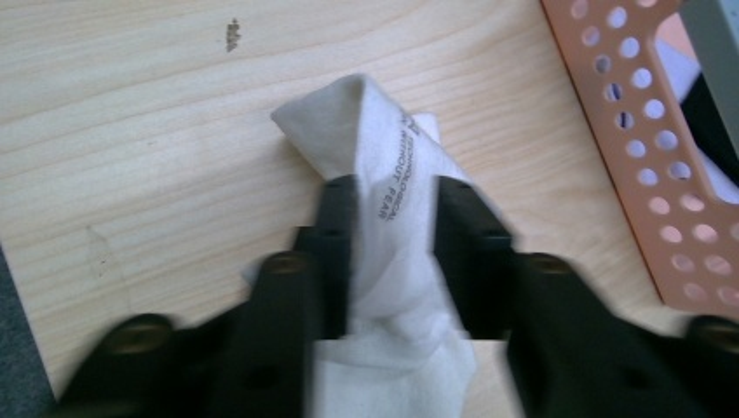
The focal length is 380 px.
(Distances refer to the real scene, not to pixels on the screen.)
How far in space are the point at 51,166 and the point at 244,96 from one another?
8.3 centimetres

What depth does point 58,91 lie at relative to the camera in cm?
15.6

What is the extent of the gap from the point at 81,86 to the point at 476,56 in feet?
0.606

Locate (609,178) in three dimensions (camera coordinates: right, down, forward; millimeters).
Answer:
(132, -17, 207)

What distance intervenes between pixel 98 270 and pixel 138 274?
0.050 feet

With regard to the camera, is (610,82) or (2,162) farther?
(610,82)

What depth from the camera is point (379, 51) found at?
0.187 metres

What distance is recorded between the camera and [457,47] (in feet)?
0.645

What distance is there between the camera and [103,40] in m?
0.162

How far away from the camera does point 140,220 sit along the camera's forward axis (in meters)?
0.158

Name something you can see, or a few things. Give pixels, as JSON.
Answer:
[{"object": "sock", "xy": [384, 175]}]

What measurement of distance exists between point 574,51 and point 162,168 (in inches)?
8.27

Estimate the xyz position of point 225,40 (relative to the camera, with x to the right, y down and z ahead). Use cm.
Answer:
(-6.6, -7.7, 17.3)

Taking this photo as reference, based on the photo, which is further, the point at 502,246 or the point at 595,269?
the point at 595,269

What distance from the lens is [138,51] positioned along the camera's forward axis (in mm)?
165

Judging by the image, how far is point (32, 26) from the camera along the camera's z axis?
0.515 feet

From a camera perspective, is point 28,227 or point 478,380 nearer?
point 28,227

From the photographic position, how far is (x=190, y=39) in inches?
6.68
